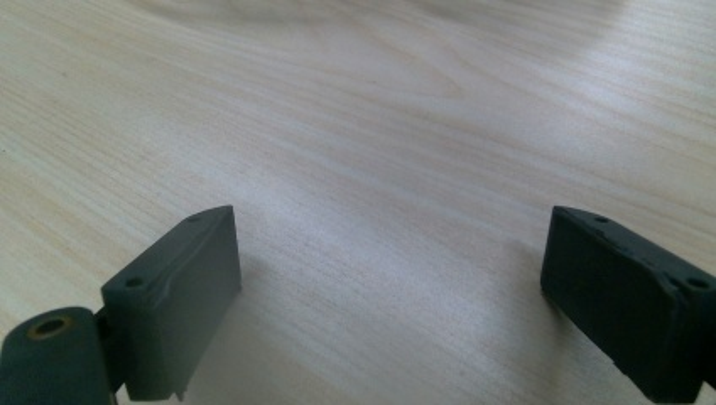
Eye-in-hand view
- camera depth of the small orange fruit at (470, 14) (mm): Not in the image
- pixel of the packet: No packet visible
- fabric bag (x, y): No fabric bag in view
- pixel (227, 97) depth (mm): 136
